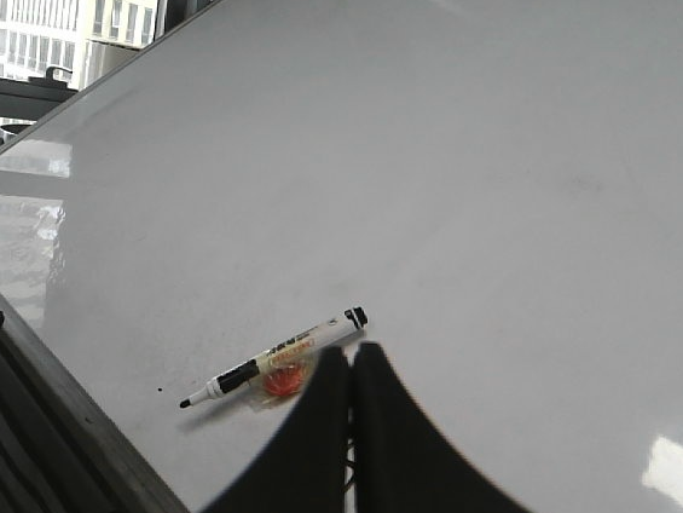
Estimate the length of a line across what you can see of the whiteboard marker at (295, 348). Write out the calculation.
Actual size ≈ 14.6 cm
Edge pixels: (180, 406), (364, 314)
Size in pixels = √((364 − 180)² + (406 − 314)²) = 206 px
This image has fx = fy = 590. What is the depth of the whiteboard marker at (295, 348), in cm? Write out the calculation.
Depth = focal length × actual size ÷ size in pixels = 590 × 14.6 ÷ 206 = 41.8 cm
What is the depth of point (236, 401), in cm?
41.7
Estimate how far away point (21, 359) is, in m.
0.528
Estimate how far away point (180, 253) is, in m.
0.563
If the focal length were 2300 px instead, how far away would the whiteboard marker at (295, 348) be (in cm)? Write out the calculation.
Depth = focal length × actual size ÷ size in pixels = 2300 × 14.6 ÷ 206 = 163.0 cm
